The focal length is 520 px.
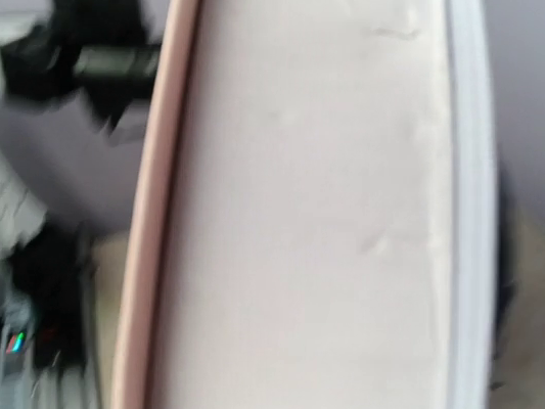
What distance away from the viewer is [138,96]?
0.38 meters

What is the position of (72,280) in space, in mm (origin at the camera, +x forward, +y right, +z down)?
(672, -270, 103)

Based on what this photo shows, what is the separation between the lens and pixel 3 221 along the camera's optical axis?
56.2cm

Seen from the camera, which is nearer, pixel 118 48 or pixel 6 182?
pixel 118 48

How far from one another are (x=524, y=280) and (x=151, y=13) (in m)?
0.64

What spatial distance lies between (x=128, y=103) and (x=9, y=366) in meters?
0.42

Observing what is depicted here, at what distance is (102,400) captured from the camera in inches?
22.06

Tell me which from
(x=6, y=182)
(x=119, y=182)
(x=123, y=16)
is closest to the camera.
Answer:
(x=123, y=16)

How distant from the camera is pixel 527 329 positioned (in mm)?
609

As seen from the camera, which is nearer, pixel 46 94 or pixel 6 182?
pixel 46 94

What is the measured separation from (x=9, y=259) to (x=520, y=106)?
798 mm

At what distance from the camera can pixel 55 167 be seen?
2.486 feet

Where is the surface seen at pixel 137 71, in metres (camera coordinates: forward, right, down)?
(0.367, -0.098, -0.097)

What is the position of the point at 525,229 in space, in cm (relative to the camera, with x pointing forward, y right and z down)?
(77.9, 40.0, 3.9)

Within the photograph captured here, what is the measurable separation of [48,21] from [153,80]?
11.3 cm

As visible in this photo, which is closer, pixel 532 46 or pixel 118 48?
pixel 118 48

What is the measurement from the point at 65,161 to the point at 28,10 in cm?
24.1

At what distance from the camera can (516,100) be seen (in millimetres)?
819

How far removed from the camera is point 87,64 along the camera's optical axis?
14.65 inches

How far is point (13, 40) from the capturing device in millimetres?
389

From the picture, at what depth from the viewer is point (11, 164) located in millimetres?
731

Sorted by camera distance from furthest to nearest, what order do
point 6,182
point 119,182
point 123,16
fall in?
1. point 119,182
2. point 6,182
3. point 123,16

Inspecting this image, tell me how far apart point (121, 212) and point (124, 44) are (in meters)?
0.51
